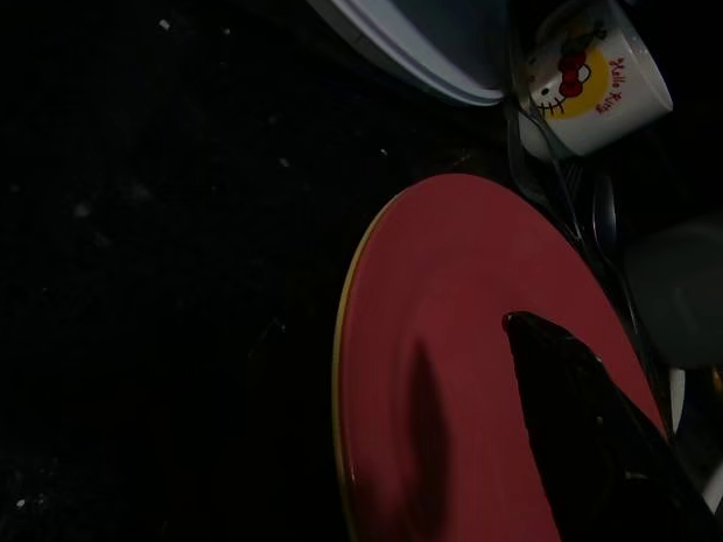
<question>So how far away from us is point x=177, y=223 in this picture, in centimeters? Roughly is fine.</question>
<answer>13 cm</answer>
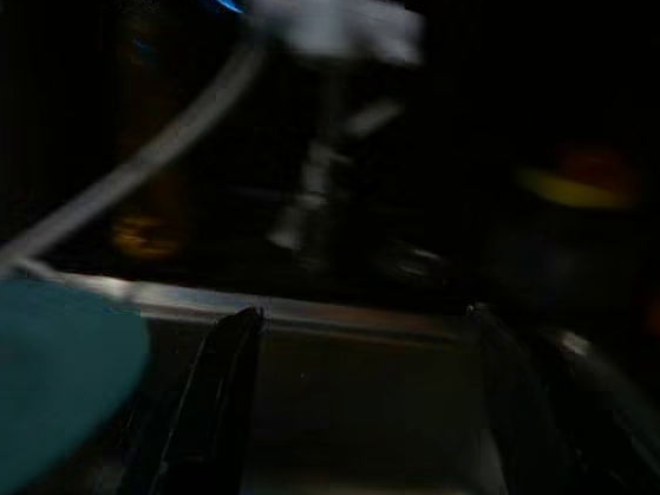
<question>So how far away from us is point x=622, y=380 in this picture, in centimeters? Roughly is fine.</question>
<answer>39 cm</answer>
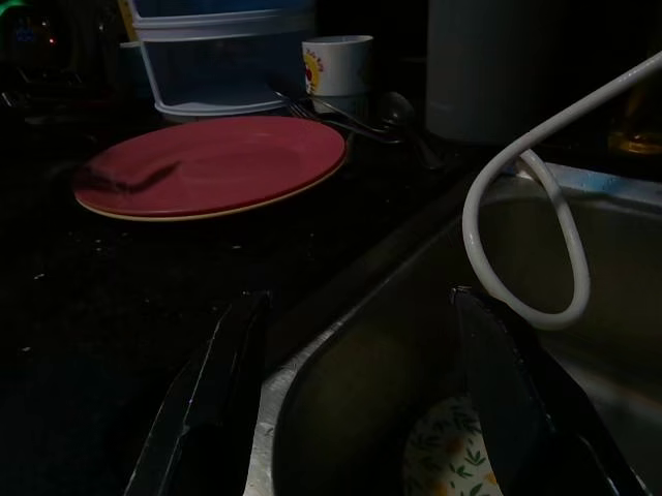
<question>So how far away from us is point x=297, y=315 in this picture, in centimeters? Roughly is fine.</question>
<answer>22 cm</answer>
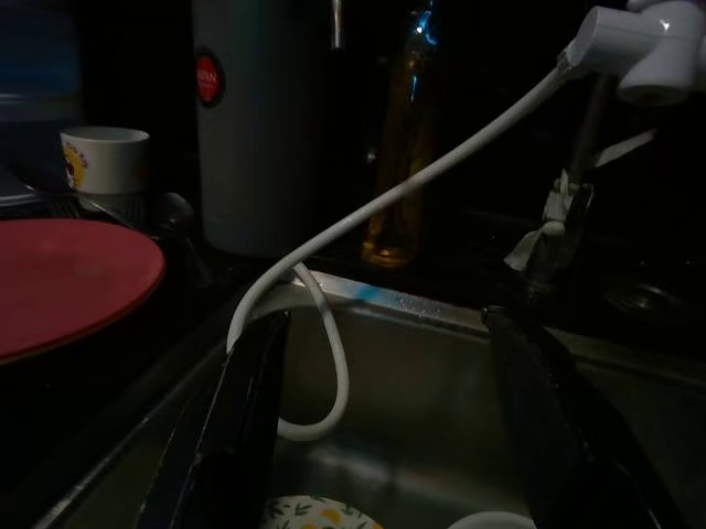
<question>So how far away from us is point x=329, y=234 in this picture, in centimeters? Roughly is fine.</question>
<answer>37 cm</answer>
